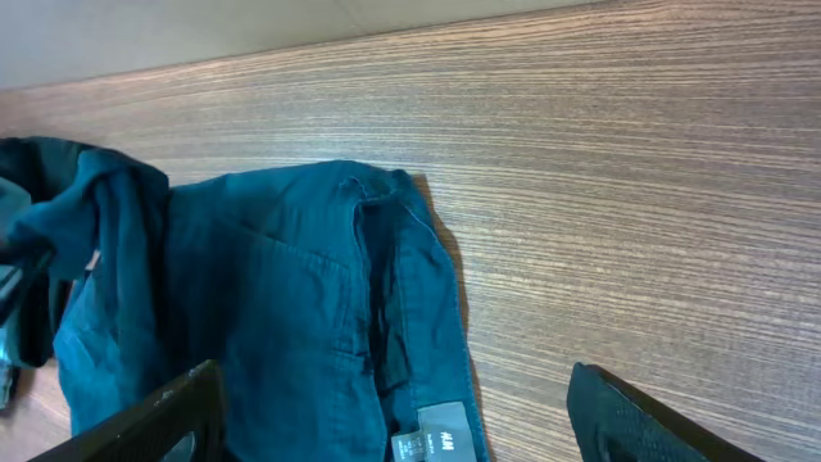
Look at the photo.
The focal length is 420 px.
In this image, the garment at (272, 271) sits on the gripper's left.
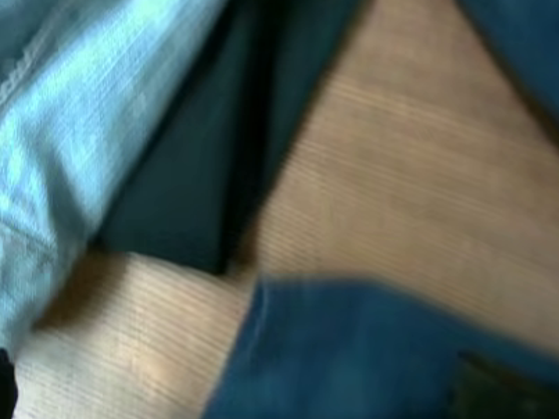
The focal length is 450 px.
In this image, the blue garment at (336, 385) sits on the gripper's right.
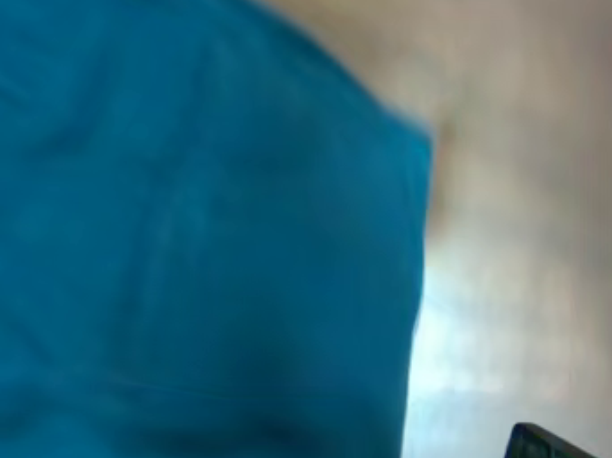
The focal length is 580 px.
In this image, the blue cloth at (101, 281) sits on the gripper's left.
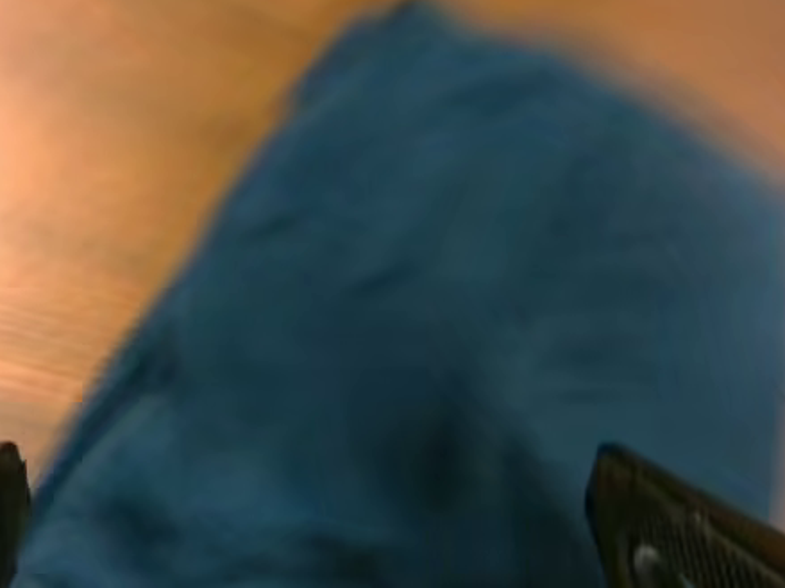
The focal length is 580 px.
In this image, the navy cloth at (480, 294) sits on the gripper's right.
